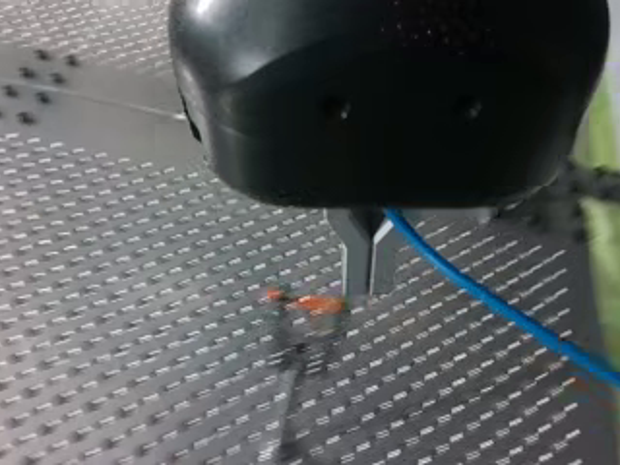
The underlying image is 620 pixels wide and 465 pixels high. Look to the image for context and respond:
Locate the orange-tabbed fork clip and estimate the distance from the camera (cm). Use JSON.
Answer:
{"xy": [314, 303], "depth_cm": 43.6}

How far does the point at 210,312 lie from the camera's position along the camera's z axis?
0.422 metres

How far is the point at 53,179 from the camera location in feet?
1.606

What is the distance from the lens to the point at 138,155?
1.694 ft

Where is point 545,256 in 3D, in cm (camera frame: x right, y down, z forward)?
(19.8, 2.0, 49.1)

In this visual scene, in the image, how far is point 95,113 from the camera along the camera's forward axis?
0.546 m

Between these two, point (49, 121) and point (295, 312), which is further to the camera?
point (49, 121)

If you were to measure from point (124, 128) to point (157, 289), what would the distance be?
18.0 centimetres

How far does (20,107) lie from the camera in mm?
540

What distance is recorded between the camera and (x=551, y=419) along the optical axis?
396 millimetres

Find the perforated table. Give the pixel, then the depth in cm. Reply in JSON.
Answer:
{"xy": [53, 291], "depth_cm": 42.0}

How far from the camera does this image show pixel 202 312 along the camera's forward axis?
42.3 centimetres

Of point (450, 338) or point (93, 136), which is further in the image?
point (93, 136)

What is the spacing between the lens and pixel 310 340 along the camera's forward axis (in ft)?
1.365

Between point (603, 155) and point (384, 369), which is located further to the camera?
point (603, 155)

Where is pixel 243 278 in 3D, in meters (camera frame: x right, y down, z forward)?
(-0.050, 0.034, 0.445)

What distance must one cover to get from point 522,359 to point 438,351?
0.204 ft

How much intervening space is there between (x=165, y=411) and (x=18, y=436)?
85 millimetres

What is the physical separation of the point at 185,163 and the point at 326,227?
13.7cm
